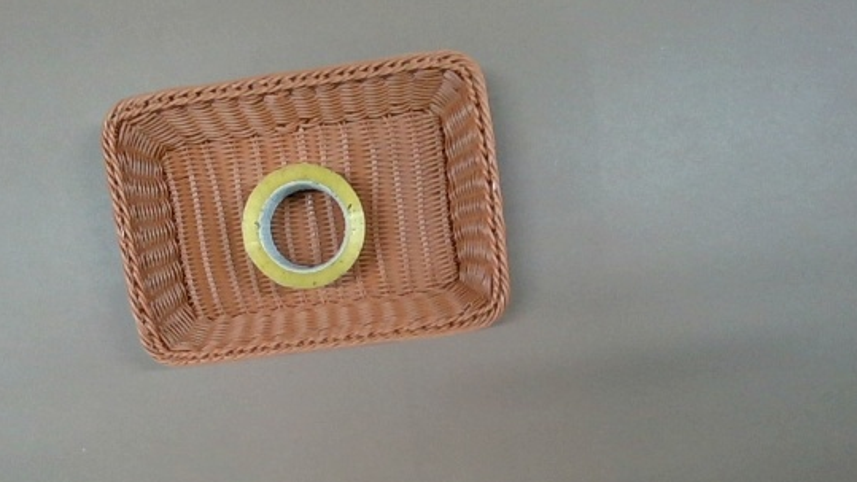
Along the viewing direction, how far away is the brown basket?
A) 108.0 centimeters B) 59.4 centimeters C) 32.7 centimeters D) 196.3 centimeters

B

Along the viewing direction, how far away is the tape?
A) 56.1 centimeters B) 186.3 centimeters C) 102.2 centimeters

A

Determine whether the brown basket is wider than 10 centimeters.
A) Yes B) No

A

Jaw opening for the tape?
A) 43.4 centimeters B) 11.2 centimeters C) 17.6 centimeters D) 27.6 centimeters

B

